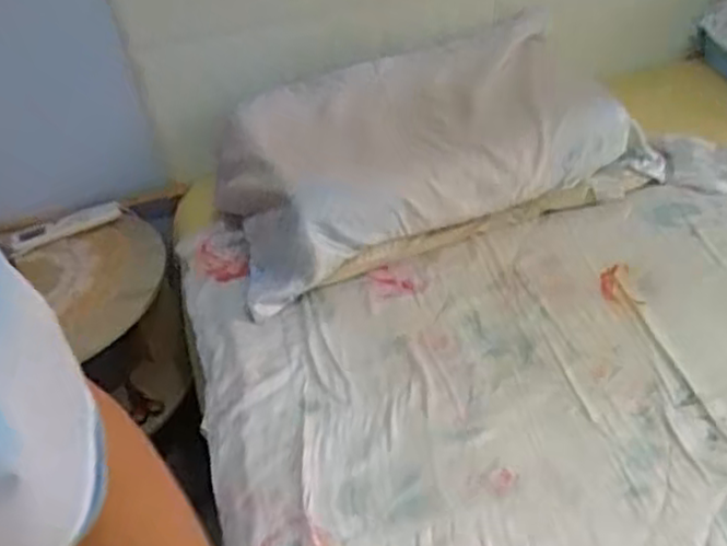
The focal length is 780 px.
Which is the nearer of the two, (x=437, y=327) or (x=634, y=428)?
(x=634, y=428)

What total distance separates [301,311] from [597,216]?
20.03 inches

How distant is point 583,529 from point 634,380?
0.748 feet

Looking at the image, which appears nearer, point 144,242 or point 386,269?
point 386,269

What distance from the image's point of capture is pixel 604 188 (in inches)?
48.78

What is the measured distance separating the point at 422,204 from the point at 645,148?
39.2 centimetres

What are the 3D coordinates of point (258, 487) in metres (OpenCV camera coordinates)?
(-0.123, 0.253, 0.930)

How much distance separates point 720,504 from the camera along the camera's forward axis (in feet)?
2.678

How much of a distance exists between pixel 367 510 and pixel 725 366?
0.490 meters

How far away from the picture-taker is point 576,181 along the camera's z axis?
1.237 metres

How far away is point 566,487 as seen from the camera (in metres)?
0.865

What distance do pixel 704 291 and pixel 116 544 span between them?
88.0 centimetres

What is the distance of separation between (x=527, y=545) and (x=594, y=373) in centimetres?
26.7

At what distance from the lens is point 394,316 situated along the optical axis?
1.109 meters

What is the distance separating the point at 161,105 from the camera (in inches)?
62.68

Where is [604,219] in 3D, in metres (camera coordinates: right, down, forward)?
(0.390, -0.087, 1.236)

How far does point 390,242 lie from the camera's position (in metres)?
1.202

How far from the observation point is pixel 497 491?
2.869 ft

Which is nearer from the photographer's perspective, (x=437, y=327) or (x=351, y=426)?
(x=351, y=426)

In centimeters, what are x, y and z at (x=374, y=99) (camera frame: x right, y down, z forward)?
(2.0, -29.7, 132.6)

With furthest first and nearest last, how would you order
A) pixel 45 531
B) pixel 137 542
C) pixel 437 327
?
pixel 437 327, pixel 137 542, pixel 45 531

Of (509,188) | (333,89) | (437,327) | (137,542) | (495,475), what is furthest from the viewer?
(333,89)

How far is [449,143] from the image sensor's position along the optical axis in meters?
1.203
